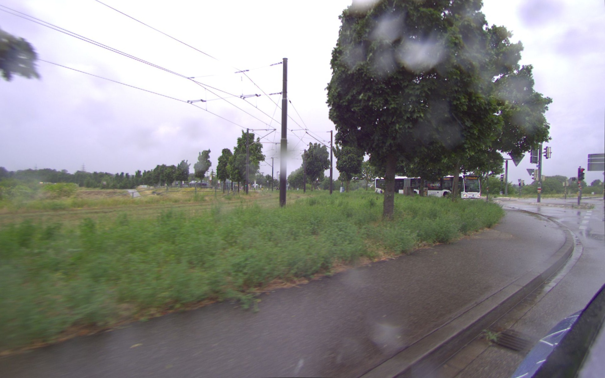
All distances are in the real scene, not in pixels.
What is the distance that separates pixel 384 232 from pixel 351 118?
12.9ft

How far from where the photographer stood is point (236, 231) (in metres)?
6.36

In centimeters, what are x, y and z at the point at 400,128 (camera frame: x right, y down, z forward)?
(252, -135, 773)

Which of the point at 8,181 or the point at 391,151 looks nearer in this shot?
the point at 391,151

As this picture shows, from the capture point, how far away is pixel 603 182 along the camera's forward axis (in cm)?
4751

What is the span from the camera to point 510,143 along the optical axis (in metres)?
16.3

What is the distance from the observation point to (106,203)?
1590cm

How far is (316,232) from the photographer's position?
699cm

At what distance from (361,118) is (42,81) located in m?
7.18

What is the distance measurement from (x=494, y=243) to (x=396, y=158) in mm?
3450

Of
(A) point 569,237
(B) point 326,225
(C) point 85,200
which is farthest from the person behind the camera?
(C) point 85,200

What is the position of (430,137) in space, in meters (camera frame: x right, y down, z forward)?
(3.34, -1.16, 7.91)

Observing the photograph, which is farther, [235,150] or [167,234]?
[235,150]

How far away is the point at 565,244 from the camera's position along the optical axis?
24.0 feet

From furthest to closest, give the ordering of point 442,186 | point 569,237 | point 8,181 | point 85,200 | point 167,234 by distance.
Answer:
1. point 8,181
2. point 442,186
3. point 85,200
4. point 569,237
5. point 167,234

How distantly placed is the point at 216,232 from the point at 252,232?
2.64 feet

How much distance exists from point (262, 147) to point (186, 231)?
37.7 meters

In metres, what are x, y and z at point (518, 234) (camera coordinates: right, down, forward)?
(5.96, 1.29, 8.46)

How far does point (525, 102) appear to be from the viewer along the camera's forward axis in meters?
15.5

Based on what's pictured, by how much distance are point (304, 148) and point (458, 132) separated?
1688 inches

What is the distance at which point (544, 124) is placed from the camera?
14.5m

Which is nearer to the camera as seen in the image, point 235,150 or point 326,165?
point 235,150

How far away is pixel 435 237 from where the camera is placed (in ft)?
22.4
